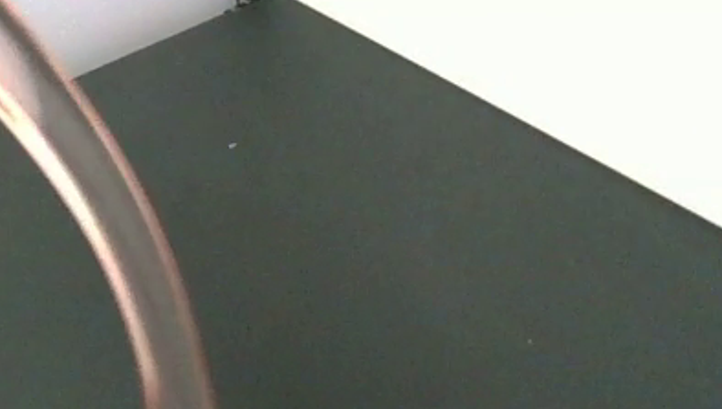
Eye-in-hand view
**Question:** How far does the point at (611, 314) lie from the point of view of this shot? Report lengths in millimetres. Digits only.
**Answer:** 512

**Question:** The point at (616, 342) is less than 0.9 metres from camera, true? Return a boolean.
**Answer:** true

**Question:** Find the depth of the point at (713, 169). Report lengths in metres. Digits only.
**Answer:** 0.574

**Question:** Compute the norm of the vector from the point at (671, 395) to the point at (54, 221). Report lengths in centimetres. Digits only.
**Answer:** 42.0

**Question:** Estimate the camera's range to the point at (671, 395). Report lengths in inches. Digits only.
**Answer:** 18.4

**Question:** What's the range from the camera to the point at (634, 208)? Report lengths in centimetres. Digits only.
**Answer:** 59.0

